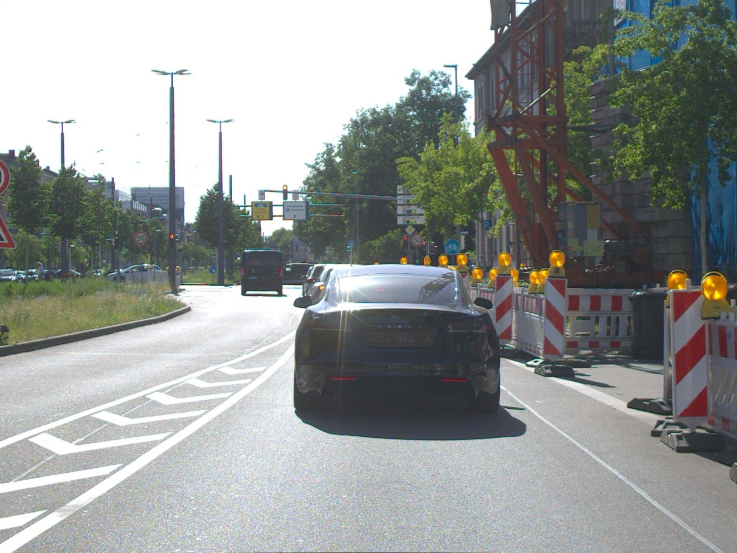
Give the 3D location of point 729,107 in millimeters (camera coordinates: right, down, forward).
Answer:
(5971, -2780, 26175)

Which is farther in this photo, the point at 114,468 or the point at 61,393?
the point at 61,393

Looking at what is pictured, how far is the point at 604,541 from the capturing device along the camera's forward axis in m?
8.66

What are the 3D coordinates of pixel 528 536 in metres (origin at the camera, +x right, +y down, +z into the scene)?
(0.88, 1.42, 8.70)

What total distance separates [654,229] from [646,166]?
3.64 m

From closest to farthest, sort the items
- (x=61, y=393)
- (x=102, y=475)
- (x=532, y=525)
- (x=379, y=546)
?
(x=379, y=546) < (x=532, y=525) < (x=102, y=475) < (x=61, y=393)

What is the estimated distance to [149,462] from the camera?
11.7 metres

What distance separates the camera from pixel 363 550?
8297 millimetres

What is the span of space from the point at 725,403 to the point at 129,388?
7.80m

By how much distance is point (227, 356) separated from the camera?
23954mm

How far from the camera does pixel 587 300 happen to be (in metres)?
25.1

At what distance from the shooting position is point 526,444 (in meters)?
13.1

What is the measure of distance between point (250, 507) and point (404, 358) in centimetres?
464

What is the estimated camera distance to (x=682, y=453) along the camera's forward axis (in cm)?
1261

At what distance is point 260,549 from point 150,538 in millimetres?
673

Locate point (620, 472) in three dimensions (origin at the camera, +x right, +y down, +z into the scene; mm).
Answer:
(1804, 1396, 11331)

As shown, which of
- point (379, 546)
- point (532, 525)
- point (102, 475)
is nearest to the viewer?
point (379, 546)

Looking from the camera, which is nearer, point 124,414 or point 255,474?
point 255,474

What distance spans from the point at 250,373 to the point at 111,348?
564 cm

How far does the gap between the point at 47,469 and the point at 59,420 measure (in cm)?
338

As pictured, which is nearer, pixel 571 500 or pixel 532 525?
pixel 532 525

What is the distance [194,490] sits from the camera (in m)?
10.4

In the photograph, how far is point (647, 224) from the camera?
103ft
